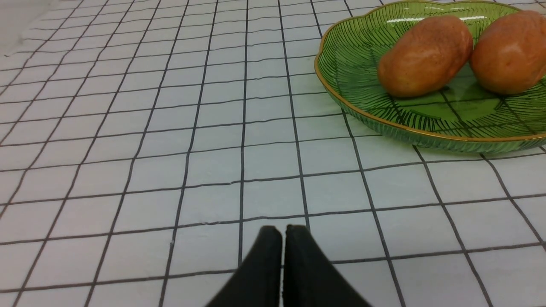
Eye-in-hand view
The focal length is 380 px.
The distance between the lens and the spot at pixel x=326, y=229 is 0.271 m.
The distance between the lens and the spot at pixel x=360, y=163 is 0.317 m.
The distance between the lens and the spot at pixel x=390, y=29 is 0.431 m.
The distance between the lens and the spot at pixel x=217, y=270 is 0.254 m.
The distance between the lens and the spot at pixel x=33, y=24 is 0.591 m.
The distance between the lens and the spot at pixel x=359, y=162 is 0.317 m.
